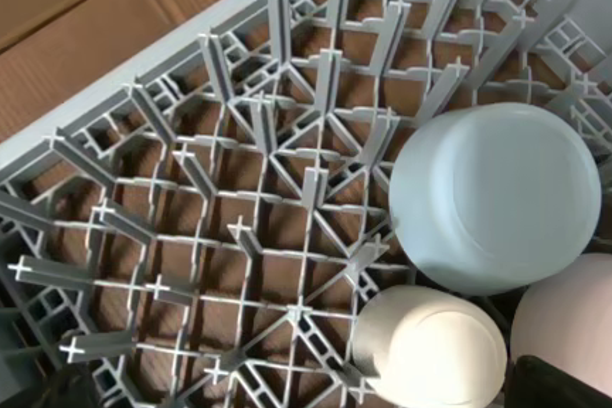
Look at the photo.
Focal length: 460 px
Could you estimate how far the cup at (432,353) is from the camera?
22.3cm
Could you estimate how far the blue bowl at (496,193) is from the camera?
24.7cm
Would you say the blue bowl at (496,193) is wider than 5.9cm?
yes
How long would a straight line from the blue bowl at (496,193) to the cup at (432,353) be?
9.3cm
